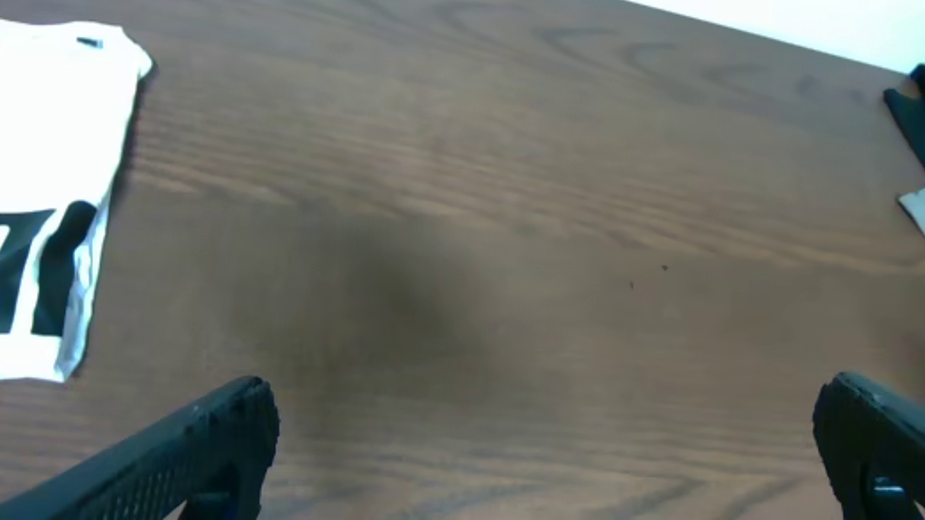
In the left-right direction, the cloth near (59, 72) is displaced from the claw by 0.314 m left.
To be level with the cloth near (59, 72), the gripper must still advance 0.294 m.
